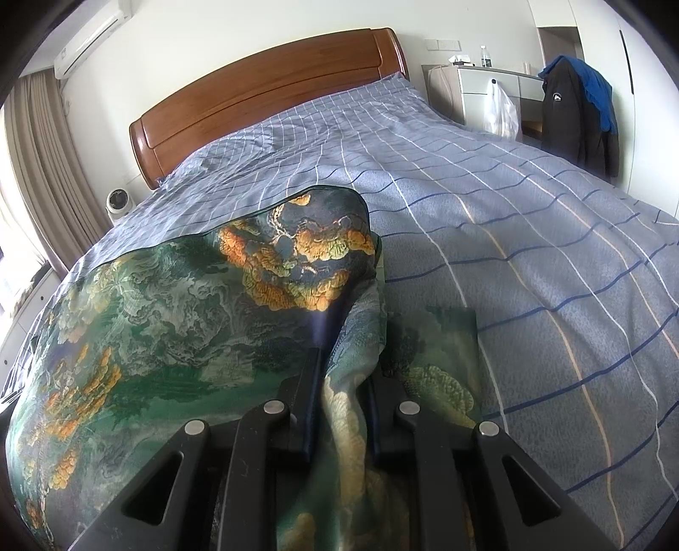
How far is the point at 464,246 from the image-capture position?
17.2 cm

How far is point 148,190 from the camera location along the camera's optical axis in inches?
60.38

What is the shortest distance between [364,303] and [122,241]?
0.80 m

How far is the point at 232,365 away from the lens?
4.31 inches

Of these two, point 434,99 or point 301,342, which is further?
point 434,99

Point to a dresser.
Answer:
(479, 85)

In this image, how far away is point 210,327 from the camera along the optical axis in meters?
0.12

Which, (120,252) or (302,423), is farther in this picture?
(120,252)

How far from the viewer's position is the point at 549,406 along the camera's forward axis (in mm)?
80

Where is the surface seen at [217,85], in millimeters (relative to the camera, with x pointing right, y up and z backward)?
(-768, 1266, -1091)

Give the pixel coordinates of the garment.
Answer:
(441,360)

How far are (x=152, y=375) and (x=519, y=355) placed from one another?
182 millimetres

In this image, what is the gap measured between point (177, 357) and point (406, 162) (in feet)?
1.21

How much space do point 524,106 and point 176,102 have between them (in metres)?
2.23

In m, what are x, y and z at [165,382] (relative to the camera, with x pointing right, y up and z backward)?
(-0.086, -0.044, -0.101)

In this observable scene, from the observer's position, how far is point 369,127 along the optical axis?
789mm

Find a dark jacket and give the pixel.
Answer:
(577,114)

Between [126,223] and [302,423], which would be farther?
[126,223]

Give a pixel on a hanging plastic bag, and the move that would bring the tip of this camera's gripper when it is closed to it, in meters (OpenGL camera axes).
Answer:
(501, 112), offset (0.890, 1.037, -0.870)

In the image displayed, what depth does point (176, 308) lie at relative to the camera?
4.66 inches

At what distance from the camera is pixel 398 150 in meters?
0.42
